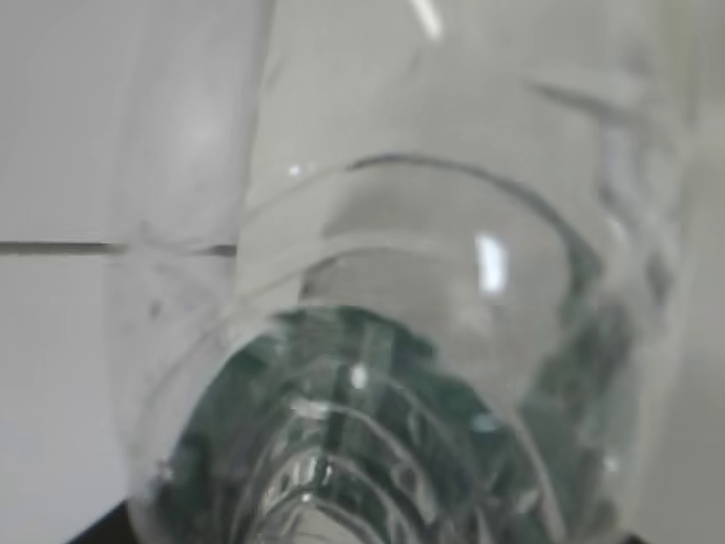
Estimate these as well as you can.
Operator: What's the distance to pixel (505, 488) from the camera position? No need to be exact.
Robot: Estimated at 9 cm.
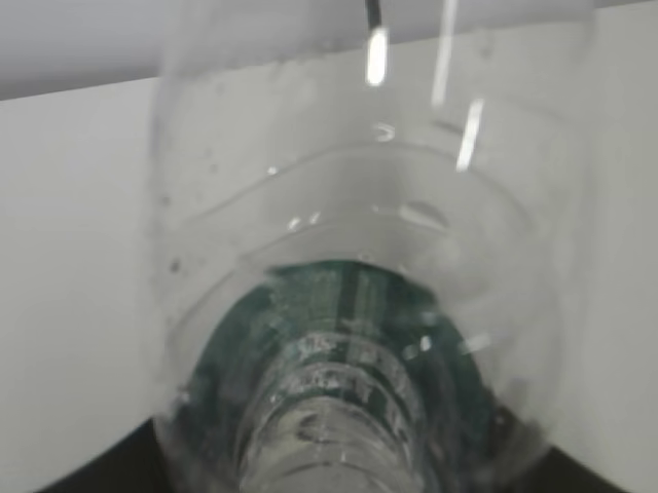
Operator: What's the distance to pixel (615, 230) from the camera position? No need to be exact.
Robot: Estimated at 23 cm.
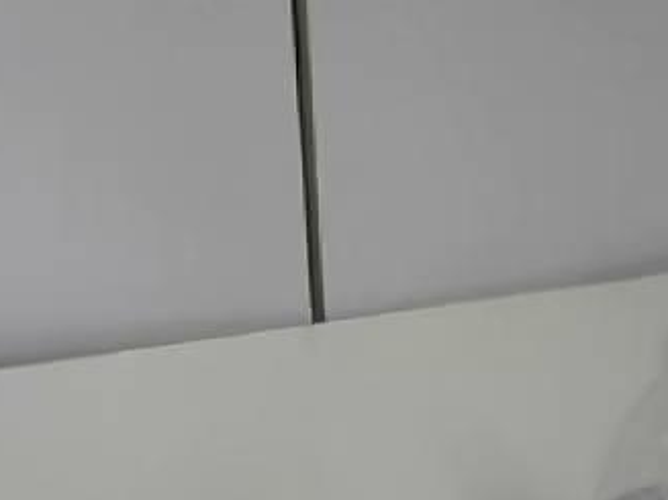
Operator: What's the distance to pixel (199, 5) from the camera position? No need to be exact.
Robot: Estimated at 51 cm.
